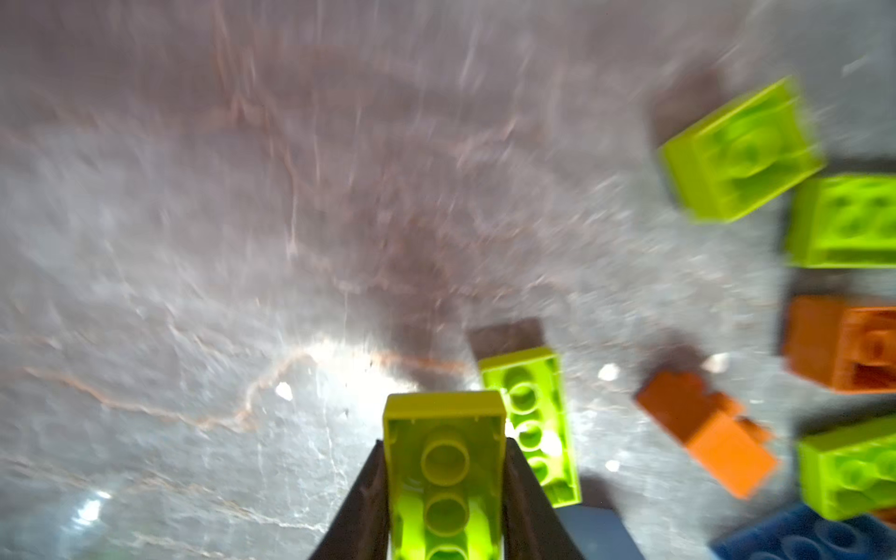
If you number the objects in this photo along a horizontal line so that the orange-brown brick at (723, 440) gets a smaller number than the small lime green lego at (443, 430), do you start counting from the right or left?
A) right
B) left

A

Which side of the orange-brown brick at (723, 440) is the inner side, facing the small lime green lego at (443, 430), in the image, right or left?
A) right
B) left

B

